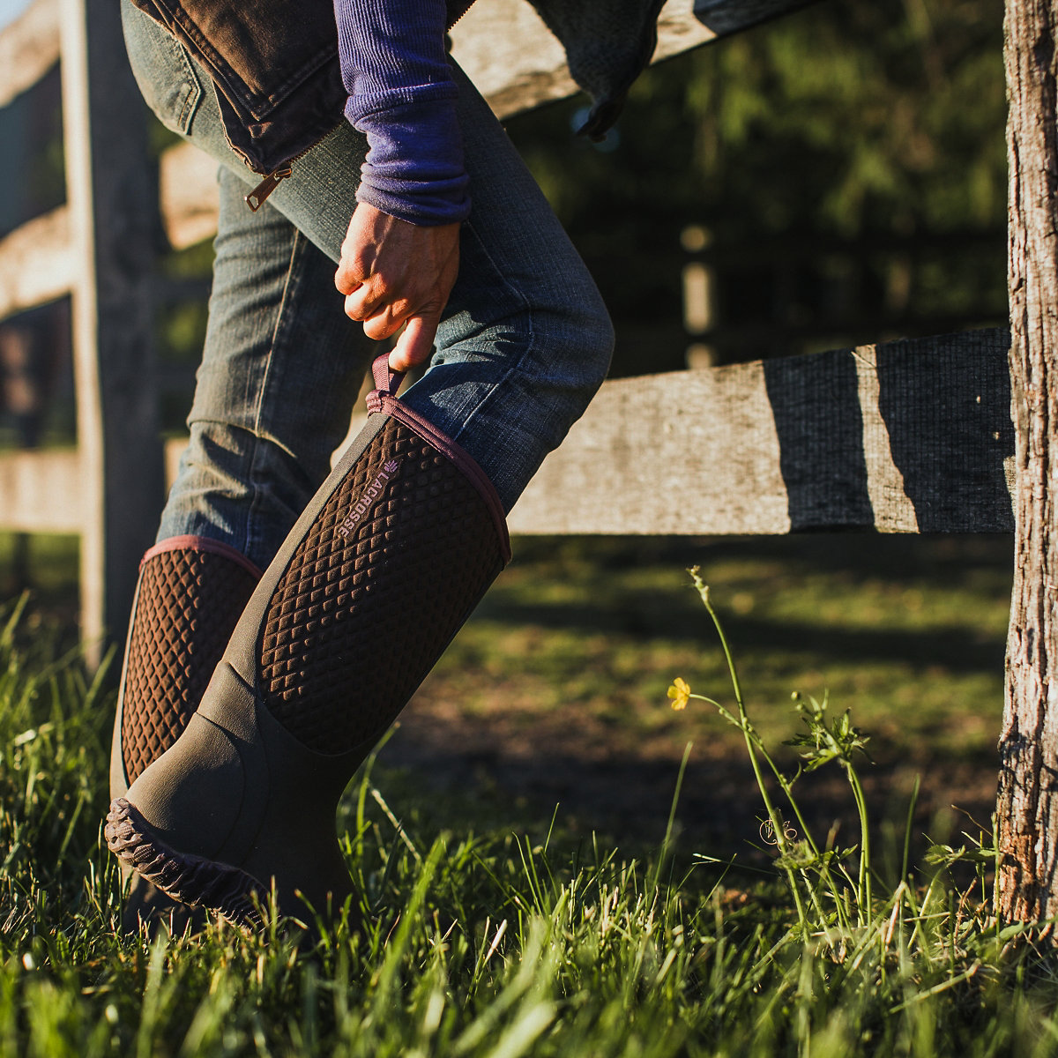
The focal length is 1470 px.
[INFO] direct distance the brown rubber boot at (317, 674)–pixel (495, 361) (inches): 10.1
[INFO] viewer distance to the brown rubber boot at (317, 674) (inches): 39.9
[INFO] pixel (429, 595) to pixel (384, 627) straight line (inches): 1.5
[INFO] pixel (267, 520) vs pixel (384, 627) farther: pixel (267, 520)
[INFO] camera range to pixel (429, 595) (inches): 40.3
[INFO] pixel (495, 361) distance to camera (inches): 41.7
